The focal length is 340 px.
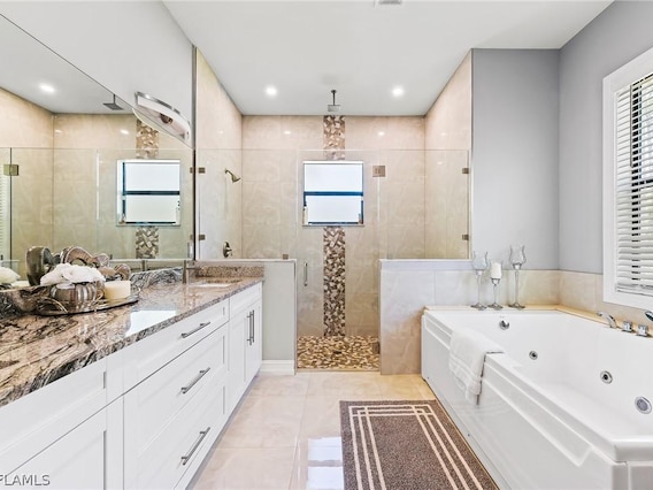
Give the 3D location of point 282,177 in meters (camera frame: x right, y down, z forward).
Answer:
(-0.48, -0.75, 3.76)

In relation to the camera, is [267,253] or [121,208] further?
[267,253]

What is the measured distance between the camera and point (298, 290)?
3.37 m

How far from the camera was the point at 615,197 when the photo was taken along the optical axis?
2.30 metres

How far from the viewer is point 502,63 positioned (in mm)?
2916

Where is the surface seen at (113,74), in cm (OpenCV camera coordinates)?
(-121, -97, 196)

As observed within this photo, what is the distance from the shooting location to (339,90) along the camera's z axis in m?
3.65

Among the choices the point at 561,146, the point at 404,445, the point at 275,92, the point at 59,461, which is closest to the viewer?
the point at 59,461

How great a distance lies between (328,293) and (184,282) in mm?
1645

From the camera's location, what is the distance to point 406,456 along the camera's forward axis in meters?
1.82

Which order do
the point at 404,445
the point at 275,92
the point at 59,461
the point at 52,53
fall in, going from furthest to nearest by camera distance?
the point at 275,92
the point at 404,445
the point at 52,53
the point at 59,461

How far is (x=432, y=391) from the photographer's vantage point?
261cm

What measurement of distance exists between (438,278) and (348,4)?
2.24 m

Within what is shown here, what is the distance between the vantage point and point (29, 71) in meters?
1.39

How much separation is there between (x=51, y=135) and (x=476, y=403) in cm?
241

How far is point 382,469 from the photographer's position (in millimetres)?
1721

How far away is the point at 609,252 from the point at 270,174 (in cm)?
313

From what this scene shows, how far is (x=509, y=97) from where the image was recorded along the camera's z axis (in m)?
2.92

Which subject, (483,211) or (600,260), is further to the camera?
(483,211)

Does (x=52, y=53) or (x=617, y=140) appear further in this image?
(x=617, y=140)

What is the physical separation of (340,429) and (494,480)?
88 cm

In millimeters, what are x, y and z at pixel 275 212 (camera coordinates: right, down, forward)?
(-553, -358, 3703)

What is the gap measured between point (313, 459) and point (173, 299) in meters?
1.14
